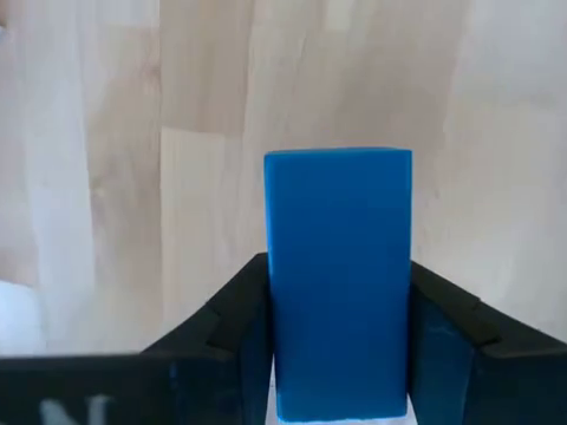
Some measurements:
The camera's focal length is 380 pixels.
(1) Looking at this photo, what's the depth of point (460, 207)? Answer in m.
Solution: 0.179 m
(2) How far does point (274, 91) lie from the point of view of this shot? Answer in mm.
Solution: 185 mm
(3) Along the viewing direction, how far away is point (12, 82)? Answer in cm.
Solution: 22.1 cm
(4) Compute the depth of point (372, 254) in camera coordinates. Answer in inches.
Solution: 3.1 in
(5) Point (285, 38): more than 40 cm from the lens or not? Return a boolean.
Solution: False
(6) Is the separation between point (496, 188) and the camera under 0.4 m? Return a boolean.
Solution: True
